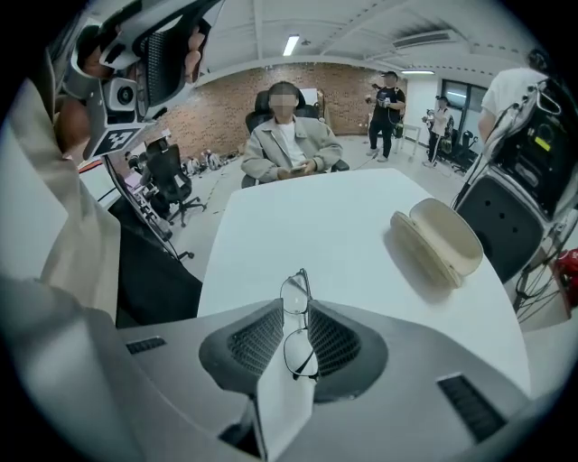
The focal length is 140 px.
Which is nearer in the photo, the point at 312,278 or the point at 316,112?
the point at 312,278

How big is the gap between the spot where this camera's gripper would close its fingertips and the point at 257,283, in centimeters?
11.2

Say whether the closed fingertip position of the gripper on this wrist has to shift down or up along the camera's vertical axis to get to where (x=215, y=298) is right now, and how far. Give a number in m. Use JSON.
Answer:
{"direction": "down", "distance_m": 0.056}

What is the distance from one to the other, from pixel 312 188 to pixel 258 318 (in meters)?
0.35

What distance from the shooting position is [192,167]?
3.24 meters

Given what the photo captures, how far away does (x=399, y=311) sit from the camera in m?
0.14

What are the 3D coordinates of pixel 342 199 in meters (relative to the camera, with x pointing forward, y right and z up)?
(0.316, 0.127, 0.078)

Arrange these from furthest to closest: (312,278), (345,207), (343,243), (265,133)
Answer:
(265,133), (345,207), (343,243), (312,278)

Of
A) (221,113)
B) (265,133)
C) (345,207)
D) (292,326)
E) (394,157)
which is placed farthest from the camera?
(221,113)

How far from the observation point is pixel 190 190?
160.7 cm

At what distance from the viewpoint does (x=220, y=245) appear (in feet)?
0.88

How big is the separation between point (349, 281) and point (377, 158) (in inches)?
122.67

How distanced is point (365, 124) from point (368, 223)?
4977 mm

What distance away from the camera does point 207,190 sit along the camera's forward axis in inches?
88.19

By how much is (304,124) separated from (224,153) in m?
3.82

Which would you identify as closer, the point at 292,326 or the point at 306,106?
the point at 292,326

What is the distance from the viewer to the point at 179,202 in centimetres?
158.5

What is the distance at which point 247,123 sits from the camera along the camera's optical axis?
2.620ft

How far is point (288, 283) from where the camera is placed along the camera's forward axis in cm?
19.8

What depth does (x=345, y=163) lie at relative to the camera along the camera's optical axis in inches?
29.55

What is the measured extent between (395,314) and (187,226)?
215.6 centimetres

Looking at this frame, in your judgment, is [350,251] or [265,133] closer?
[350,251]

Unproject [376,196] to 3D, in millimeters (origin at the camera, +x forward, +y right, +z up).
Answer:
(311, 219, 92)

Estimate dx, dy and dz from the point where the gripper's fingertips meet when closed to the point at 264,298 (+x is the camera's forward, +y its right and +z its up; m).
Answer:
(0.082, -0.032, -0.045)

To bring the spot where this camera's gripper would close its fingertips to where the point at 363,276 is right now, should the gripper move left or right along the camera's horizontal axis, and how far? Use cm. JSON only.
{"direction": "right", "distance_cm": 11.7}

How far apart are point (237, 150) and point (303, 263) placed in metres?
4.41

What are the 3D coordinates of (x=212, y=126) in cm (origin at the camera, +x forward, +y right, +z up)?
(301.0, -222.9, 301.2)
